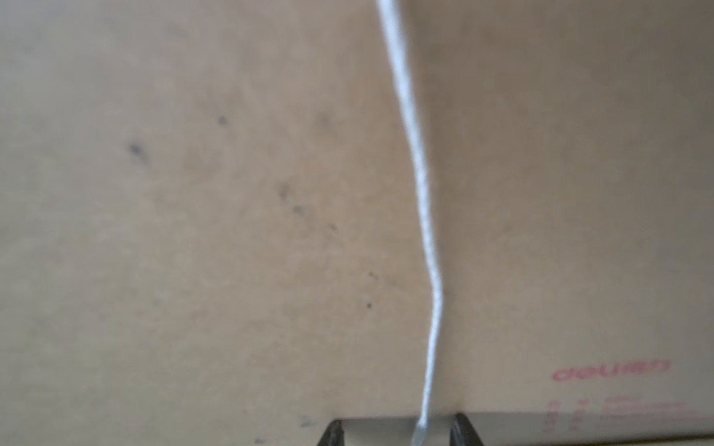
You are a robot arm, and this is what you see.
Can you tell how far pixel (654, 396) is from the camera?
8.2 centimeters

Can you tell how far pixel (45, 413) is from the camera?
9.5 centimeters

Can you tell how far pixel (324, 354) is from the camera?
7.8 centimeters

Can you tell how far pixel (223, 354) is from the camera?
7.9 centimeters

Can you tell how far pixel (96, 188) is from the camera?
5.2 centimeters

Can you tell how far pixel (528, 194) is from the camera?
4.6 centimeters

